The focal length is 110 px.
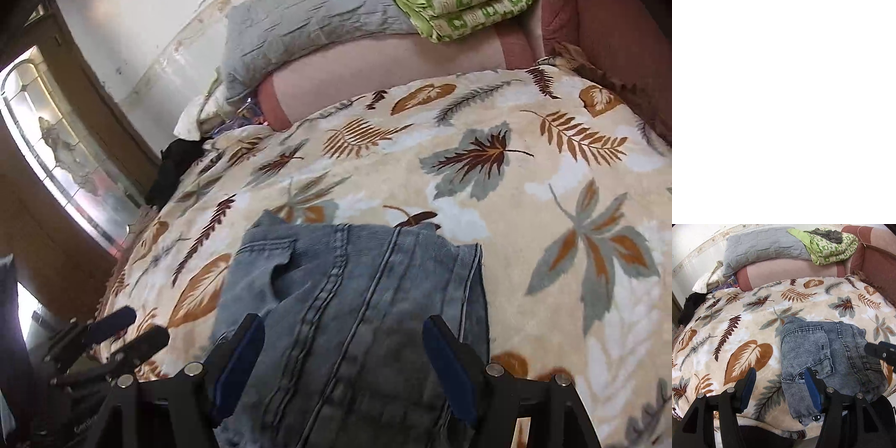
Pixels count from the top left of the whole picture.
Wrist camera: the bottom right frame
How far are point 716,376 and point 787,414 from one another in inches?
8.18

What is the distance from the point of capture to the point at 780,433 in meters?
0.157

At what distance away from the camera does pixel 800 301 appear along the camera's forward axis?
422mm

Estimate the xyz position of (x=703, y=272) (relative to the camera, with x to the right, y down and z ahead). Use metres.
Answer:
(-0.780, -0.652, 0.671)

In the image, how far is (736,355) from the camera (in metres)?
0.274

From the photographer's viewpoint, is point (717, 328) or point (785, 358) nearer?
point (785, 358)

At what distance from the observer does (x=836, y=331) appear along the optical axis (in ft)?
0.716

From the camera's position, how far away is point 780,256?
1.773 ft

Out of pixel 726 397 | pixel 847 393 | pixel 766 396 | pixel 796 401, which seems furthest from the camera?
pixel 766 396

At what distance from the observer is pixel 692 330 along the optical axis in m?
0.379

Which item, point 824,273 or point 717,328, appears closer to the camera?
point 717,328

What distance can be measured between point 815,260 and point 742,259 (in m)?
0.455

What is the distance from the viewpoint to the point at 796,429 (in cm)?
16.4

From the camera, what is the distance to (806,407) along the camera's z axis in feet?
0.440

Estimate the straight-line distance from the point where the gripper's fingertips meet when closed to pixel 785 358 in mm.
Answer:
82

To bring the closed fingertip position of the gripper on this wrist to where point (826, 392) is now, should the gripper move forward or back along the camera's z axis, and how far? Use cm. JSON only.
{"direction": "back", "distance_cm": 5.7}

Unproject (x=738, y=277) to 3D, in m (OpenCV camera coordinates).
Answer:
(-0.309, -0.414, 0.606)

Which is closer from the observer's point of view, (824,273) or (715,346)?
(715,346)

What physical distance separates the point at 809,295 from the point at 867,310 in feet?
0.894

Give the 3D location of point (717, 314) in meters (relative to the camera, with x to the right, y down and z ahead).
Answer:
(-0.335, -0.113, 0.451)

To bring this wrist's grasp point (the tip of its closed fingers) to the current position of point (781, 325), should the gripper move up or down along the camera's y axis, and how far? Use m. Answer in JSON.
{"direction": "up", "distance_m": 0.077}

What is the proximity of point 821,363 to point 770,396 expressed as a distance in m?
0.125

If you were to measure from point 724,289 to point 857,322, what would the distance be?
0.780 m

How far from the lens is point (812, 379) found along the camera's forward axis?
93mm

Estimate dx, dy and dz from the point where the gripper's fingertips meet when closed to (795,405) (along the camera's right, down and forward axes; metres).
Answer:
(0.026, 0.070, 0.018)

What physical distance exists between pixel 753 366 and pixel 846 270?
2.999 ft

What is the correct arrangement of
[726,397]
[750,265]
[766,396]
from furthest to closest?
[750,265] > [766,396] > [726,397]
